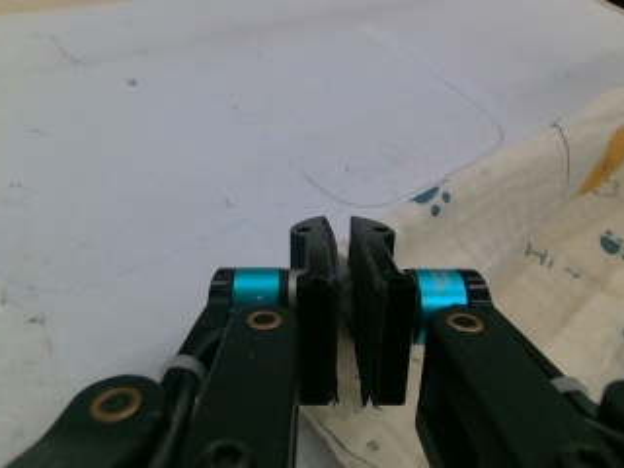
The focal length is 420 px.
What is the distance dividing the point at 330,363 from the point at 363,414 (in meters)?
0.040

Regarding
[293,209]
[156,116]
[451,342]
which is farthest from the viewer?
[156,116]

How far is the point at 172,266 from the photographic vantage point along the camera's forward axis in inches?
6.23

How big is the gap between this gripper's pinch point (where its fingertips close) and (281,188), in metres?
0.091

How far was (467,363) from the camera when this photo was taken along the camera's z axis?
0.203 ft

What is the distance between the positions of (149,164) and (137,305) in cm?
7.3

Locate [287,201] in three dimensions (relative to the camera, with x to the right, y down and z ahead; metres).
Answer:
(-0.011, -0.015, 0.192)

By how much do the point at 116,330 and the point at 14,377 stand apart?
0.100 feet

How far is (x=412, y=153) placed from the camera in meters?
0.236

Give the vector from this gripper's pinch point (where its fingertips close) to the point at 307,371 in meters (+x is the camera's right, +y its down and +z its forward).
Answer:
(-0.007, 0.020, -0.033)

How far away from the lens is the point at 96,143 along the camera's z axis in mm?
192

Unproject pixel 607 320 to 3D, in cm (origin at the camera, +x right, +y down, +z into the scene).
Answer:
(12.5, 3.7, 18.2)

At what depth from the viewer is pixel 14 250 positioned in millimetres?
149

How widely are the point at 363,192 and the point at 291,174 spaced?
36mm

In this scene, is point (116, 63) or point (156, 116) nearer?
point (156, 116)

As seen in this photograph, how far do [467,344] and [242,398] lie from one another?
0.035 m

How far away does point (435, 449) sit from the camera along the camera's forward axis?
7.2cm

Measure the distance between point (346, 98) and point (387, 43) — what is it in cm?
10.1

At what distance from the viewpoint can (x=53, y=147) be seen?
18.5cm

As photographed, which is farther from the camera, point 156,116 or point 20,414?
point 156,116

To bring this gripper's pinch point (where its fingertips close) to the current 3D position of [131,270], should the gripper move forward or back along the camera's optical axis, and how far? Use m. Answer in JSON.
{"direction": "forward", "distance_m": 0.041}

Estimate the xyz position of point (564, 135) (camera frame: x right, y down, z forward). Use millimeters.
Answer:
(108, -42, 185)

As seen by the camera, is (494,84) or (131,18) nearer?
(131,18)

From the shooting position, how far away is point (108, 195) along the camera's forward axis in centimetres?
17.3

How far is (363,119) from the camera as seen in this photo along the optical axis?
24.8 cm

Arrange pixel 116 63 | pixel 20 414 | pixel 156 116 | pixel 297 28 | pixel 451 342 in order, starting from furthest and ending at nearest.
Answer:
pixel 297 28, pixel 116 63, pixel 156 116, pixel 20 414, pixel 451 342

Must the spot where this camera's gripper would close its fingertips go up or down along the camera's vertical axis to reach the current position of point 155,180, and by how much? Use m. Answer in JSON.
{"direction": "up", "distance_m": 0.030}
